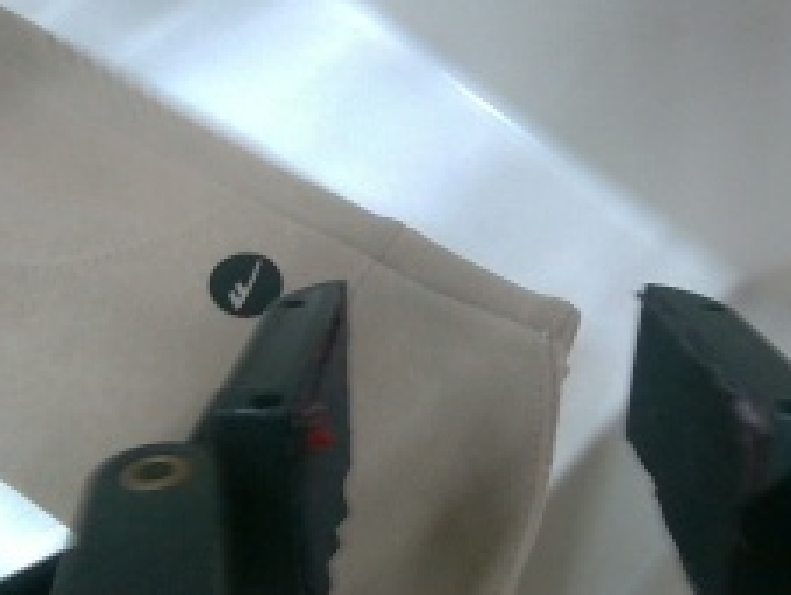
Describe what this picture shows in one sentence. Two dark gripper jaws reach over a piece of beige fabric with stitched edges, which lies on a pale, shiny surface.
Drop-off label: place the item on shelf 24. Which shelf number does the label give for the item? The label says shelf 24.
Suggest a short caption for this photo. Gripper above beige fabric
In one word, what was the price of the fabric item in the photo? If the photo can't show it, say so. Unknown
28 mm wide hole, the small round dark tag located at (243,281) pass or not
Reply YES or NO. YES
